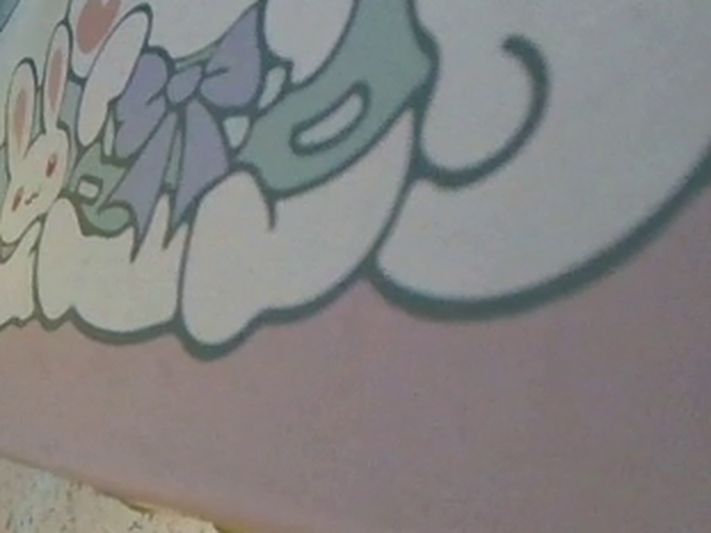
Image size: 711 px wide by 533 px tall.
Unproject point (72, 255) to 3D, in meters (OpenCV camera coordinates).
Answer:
(-0.019, -0.001, 0.060)

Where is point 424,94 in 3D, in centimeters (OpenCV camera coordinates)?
(0.3, -0.7, 3.7)

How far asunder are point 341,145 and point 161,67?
0.081 feet

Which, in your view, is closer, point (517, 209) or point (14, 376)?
point (517, 209)

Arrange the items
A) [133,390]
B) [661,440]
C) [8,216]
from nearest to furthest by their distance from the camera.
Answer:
[661,440] < [133,390] < [8,216]

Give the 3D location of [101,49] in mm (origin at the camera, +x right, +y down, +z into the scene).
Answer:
(-21, -18, 72)

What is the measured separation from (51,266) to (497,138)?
40mm

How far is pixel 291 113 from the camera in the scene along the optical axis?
0.146ft

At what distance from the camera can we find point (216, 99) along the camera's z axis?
0.051 meters

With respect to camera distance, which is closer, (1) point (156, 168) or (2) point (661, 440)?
(2) point (661, 440)

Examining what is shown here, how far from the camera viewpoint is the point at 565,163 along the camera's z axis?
1.18 inches

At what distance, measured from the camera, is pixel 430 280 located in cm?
3.3

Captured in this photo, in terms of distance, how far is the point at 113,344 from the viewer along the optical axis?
0.167 feet

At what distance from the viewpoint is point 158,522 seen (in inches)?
7.22

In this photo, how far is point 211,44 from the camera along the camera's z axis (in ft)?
0.181

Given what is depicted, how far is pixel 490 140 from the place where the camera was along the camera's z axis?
3.3cm

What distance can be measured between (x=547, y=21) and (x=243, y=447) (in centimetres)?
2.1

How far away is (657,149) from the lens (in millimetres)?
27

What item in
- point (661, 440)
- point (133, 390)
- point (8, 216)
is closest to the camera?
point (661, 440)

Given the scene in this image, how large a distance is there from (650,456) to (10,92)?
0.273 ft

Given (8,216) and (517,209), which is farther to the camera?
(8,216)

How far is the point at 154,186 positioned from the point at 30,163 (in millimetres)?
28

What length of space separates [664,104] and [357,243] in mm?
14
